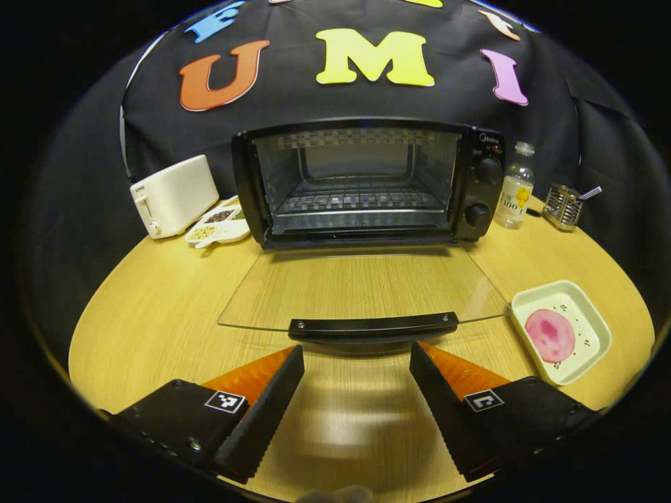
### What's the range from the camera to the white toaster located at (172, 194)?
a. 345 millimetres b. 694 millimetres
a

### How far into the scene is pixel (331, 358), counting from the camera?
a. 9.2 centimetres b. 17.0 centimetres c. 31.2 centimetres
b

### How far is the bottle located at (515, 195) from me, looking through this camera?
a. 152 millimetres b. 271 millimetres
b

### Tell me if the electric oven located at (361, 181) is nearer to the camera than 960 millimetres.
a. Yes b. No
a

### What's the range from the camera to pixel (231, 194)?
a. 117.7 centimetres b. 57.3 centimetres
b

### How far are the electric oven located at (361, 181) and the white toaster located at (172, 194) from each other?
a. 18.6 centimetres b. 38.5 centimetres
b

